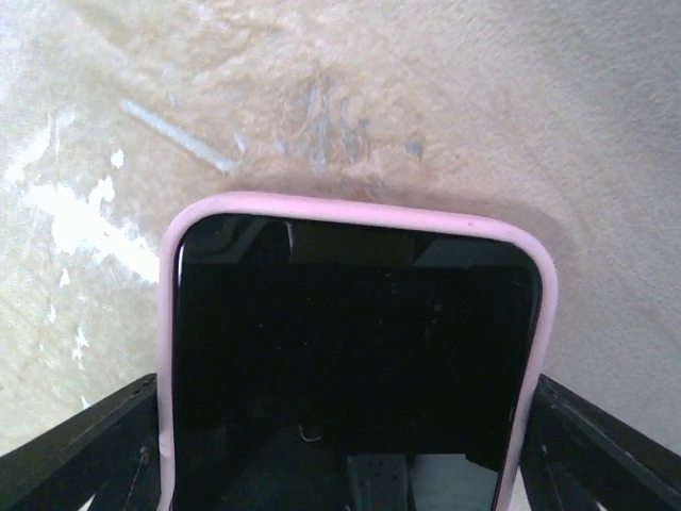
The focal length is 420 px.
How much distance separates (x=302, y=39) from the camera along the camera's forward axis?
78 millimetres

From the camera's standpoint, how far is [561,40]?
0.254 ft

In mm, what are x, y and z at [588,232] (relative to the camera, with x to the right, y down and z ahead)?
(52, -4, 86)

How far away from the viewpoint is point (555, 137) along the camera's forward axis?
82 millimetres

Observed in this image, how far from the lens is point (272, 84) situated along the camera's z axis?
8.0 cm

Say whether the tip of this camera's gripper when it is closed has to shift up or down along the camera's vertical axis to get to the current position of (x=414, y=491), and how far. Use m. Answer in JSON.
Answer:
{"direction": "down", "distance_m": 0.019}

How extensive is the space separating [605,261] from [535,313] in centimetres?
2.1

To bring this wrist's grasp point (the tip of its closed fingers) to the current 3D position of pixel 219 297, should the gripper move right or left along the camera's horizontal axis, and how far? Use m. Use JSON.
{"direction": "left", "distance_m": 0.024}

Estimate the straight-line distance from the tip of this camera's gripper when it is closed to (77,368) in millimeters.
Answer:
62

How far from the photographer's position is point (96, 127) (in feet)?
0.273

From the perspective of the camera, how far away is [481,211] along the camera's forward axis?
0.280 feet

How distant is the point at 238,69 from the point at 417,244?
48 mm

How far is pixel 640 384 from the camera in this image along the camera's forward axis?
94 millimetres

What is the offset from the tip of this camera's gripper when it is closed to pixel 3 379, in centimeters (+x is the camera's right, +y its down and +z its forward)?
(-8.0, -0.3, 0.2)

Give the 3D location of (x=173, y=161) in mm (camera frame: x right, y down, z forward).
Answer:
(-34, -19, 84)

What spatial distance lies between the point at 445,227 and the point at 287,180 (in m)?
0.033

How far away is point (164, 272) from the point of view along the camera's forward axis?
81 millimetres

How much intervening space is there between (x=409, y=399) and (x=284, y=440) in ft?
0.091

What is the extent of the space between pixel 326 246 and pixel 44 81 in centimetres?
6.5

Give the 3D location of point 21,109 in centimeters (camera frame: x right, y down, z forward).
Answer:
(-6.4, -2.9, 8.3)

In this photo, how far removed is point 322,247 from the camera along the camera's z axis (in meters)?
0.080

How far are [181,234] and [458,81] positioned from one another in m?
0.061
